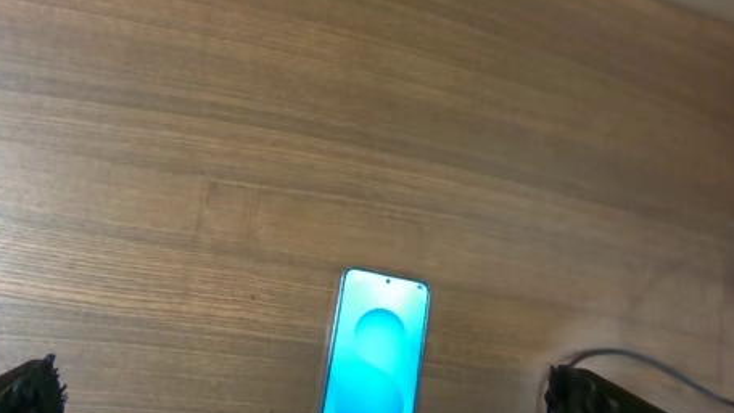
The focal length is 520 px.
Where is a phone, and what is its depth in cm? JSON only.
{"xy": [380, 330], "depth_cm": 38.2}
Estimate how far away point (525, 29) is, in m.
0.480
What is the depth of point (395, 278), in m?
0.391
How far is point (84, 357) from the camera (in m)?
0.335
